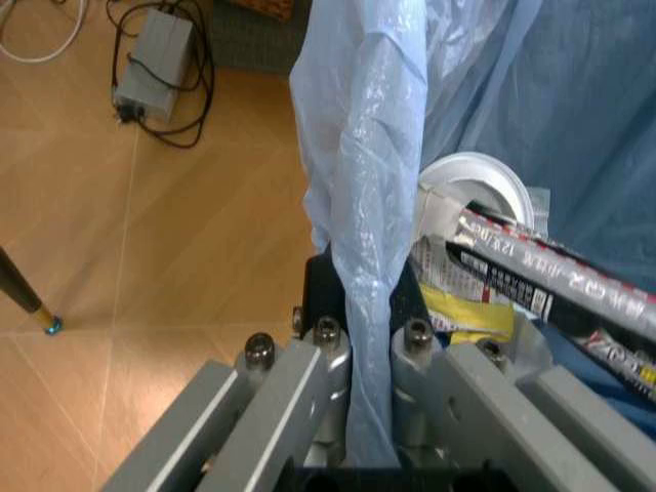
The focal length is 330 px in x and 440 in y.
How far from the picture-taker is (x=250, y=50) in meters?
1.027

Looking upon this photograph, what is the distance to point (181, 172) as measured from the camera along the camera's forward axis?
921 mm

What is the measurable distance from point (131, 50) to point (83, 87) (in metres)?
0.158

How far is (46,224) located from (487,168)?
99.6 cm

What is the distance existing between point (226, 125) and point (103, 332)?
0.522 meters

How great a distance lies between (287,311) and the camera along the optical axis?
86.3 cm

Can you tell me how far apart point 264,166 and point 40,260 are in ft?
1.871

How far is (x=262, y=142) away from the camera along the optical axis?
3.277 ft

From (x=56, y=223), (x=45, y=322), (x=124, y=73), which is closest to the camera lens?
(x=45, y=322)

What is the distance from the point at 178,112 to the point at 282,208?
1.230 feet

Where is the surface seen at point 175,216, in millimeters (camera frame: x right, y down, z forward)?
(-401, -59, 881)

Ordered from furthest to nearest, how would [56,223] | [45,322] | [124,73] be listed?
[124,73] > [56,223] > [45,322]

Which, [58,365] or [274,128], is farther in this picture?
[274,128]

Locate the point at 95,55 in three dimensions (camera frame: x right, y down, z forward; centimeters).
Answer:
(-68.1, -41.9, 97.5)

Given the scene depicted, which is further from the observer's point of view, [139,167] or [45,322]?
[139,167]

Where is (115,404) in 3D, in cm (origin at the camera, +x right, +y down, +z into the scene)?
(-46.9, 26.1, 73.2)

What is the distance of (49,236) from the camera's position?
0.806 meters

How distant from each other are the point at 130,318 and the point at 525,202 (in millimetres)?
843

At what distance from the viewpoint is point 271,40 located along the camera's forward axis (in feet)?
3.327

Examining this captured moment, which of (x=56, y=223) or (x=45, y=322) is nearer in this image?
(x=45, y=322)

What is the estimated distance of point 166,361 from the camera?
2.551 feet

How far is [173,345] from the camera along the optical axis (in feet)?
2.593

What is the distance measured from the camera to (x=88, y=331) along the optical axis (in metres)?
0.763
